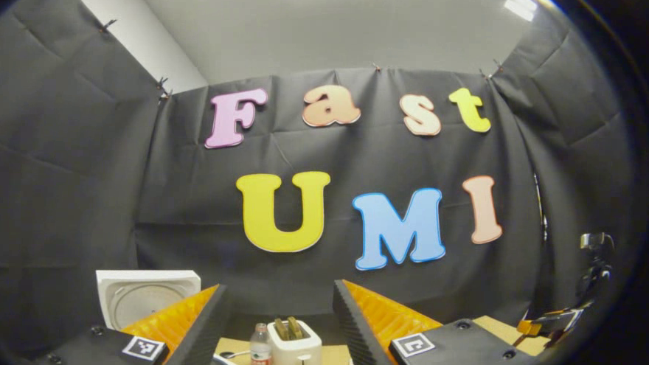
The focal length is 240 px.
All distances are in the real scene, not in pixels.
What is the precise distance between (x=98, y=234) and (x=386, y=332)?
103.2 centimetres

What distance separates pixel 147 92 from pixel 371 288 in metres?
1.537

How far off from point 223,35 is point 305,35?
935mm

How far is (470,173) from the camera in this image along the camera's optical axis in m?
0.873

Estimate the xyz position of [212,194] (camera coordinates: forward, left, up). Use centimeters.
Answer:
(87.5, 45.0, -5.5)

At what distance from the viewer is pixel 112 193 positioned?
69.5 cm

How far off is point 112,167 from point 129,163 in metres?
0.122

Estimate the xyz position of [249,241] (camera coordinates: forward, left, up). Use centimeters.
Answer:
(79.9, 26.6, -24.6)

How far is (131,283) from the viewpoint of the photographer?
31.8 cm

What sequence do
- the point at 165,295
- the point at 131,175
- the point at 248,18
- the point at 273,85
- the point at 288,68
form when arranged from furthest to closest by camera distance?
the point at 288,68, the point at 248,18, the point at 273,85, the point at 131,175, the point at 165,295

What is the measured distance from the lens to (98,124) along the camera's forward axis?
61.0 cm

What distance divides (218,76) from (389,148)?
2788mm

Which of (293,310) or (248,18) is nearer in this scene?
(293,310)

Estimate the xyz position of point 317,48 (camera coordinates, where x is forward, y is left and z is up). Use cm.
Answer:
(225.2, 0.6, 170.1)

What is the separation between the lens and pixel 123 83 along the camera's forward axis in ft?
2.430

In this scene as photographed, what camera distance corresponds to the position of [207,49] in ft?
7.082

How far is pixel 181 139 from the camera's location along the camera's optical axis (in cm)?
99.7

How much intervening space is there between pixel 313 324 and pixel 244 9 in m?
2.833

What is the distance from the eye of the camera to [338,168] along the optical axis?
89.6cm

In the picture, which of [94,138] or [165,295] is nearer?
[165,295]

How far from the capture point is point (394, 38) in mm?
2003

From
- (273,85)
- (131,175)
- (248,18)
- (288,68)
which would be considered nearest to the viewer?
(131,175)

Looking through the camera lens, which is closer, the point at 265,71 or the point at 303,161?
the point at 303,161
